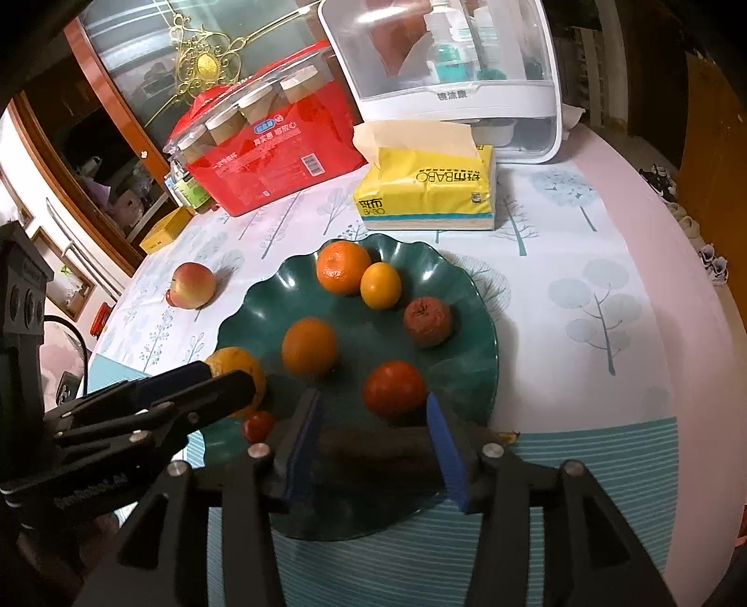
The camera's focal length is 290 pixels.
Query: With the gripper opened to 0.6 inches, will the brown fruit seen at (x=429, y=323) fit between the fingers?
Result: No
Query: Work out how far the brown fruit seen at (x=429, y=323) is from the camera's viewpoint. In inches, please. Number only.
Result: 6.9
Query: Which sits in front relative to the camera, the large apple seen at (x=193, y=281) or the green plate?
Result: green plate
